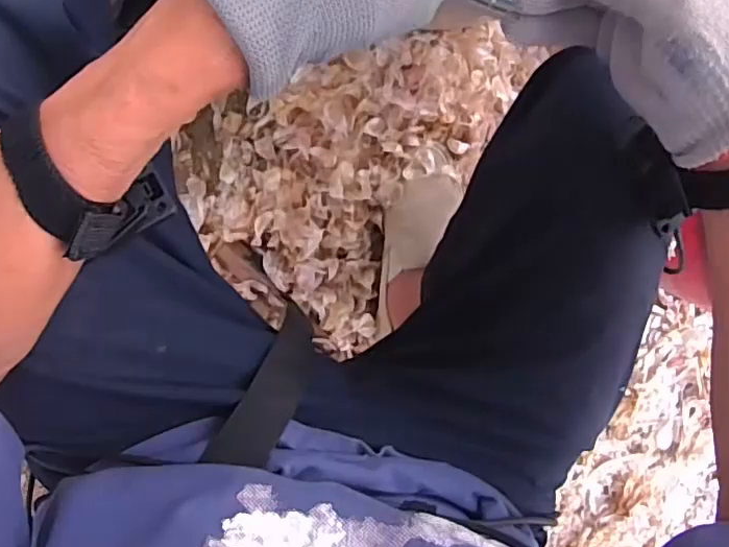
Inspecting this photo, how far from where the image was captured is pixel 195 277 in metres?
0.388

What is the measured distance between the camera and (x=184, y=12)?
217mm

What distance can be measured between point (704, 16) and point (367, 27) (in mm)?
158

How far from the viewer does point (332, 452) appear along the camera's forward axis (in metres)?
0.391

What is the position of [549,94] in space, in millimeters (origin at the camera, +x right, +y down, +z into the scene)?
(130, -119, 420)

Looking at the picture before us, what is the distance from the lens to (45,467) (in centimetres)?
37.1

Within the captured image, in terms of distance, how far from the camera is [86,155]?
22.6cm

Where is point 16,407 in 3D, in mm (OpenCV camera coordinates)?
(-195, 84, 326)

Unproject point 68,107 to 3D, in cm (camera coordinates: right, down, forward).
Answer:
(-11.3, -6.2, 22.2)

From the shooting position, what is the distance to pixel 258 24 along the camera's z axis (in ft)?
0.688

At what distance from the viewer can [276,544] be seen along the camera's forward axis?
0.284m

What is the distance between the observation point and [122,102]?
219mm

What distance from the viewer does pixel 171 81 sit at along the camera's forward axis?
0.218 m
